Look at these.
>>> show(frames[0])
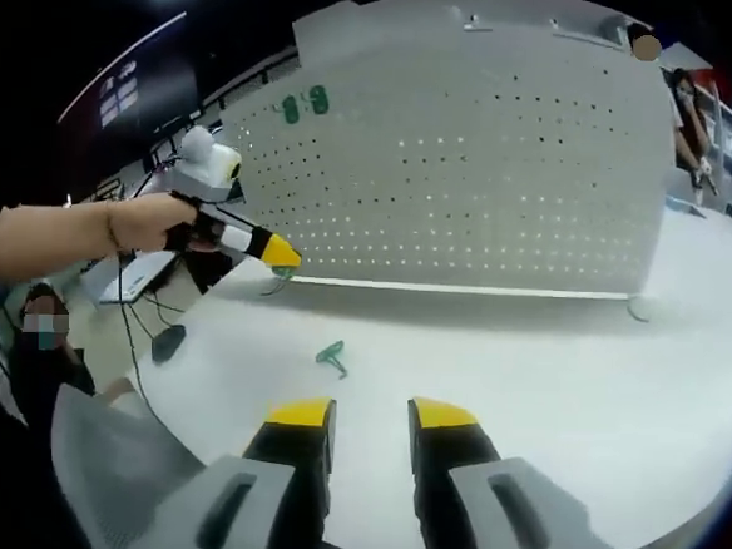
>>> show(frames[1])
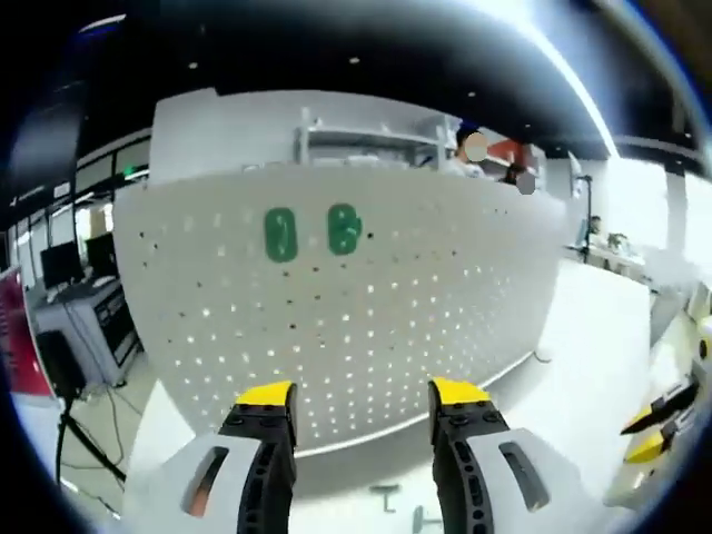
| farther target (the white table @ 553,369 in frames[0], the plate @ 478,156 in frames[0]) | plate |
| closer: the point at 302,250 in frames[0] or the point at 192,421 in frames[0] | point at 192,421 in frames[0] |
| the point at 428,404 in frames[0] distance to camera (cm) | 10.0 |
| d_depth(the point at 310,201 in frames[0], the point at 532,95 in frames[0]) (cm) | 20.4 |
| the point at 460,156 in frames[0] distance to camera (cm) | 29.0 |
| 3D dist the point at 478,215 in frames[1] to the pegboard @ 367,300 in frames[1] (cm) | 16.8 |
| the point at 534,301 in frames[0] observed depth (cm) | 33.9 |
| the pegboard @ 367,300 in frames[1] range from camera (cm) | 22.9 |
